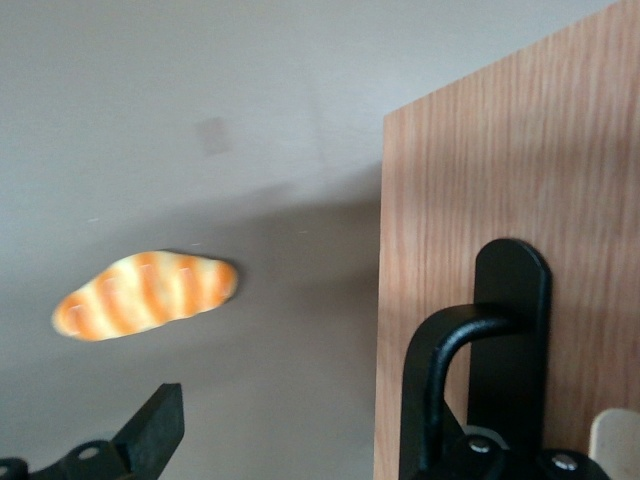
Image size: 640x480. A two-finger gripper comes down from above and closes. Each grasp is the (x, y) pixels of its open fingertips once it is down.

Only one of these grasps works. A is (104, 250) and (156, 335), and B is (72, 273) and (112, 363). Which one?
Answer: A

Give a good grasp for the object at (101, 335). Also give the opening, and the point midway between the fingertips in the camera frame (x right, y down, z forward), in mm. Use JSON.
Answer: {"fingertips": [[137, 239], [168, 330]], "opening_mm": 81, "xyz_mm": [-141, 34, 321]}

